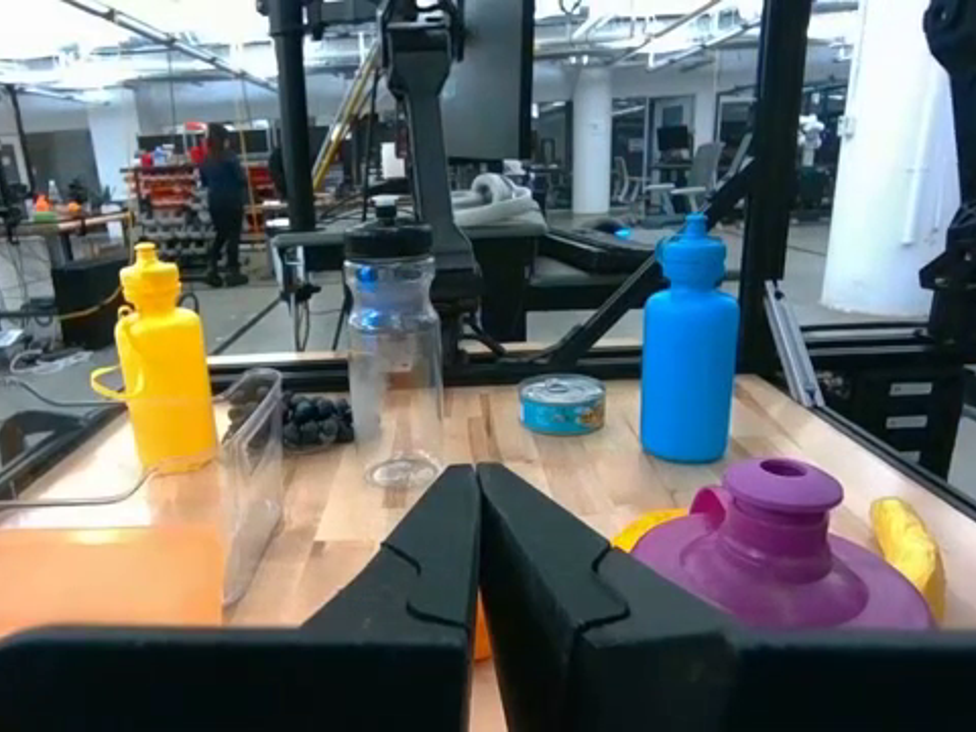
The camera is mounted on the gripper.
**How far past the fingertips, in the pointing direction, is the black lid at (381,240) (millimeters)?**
380

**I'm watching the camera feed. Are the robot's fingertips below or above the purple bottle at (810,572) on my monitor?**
Above.

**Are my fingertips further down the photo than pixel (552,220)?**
Yes.

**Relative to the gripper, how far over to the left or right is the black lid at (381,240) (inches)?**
1.4 left

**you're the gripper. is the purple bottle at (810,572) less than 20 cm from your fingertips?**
Yes.

